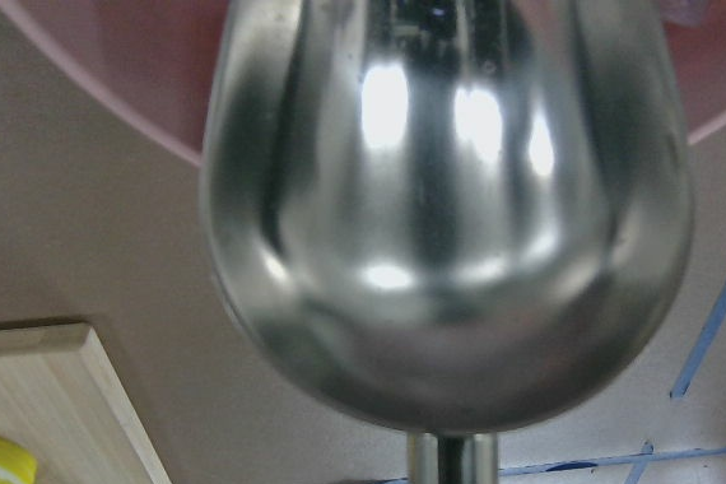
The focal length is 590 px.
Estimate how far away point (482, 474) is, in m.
0.11
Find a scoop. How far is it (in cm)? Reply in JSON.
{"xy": [446, 217], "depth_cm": 9.6}
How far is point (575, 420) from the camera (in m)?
0.40
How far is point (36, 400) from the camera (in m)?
0.30
